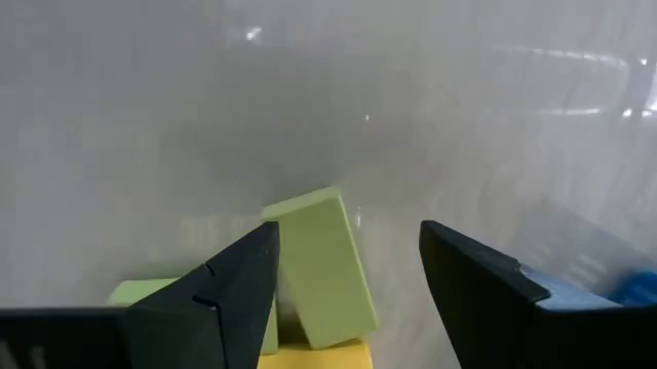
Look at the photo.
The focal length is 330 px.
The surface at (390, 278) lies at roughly 15.0 cm from the camera.
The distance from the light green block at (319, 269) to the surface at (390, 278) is 3.7 cm.
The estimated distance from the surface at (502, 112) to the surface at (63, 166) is 17.1 cm.
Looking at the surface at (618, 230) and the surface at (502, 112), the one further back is the surface at (618, 230).
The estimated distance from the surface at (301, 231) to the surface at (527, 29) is 11.5 cm.
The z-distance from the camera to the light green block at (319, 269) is 13.2 cm.
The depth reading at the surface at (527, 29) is 12.5 cm.
